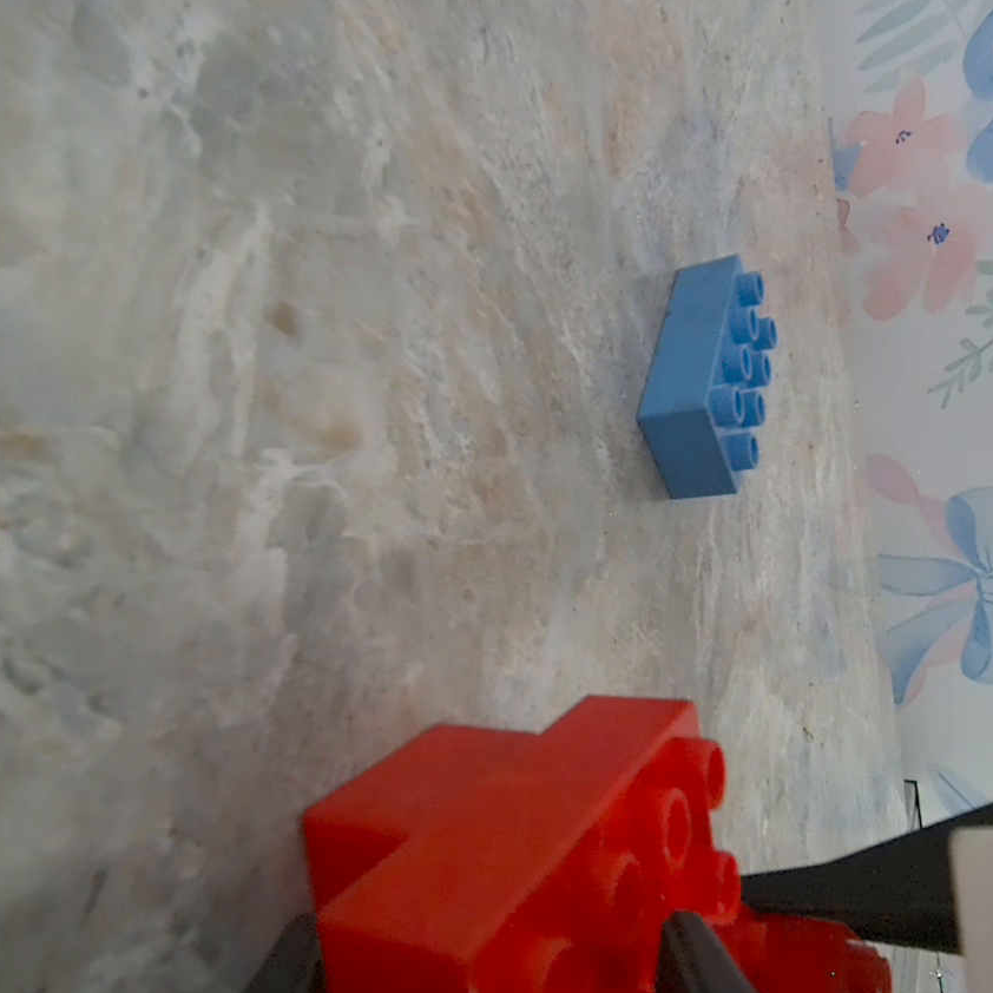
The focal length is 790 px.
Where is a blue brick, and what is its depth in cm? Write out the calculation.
Pixel: (715, 373)
Edges: (689, 497), (726, 258)
Apparent size = sqrt((726 - 689)^2 + (497 - 258)^2) = 242 px
True size: about 6.9 cm
Distance = focal length * true size / apparent size = 790 * 6.9 / 242 = 22.5 cm
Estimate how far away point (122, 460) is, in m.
0.088
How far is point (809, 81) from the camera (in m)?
0.455
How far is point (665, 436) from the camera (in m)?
0.212
